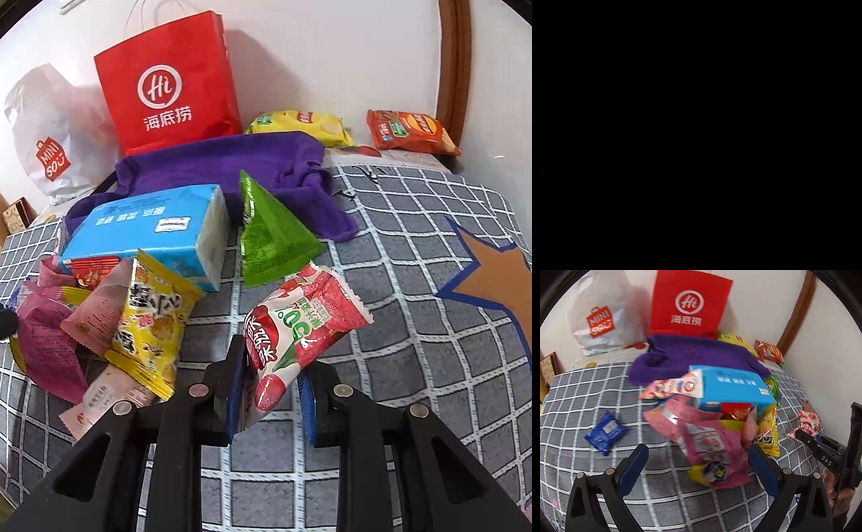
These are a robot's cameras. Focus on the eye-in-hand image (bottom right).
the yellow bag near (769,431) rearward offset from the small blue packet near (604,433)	3 cm
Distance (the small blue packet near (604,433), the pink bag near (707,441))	14 cm
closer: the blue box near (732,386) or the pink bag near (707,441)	the pink bag
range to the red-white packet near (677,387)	17 cm
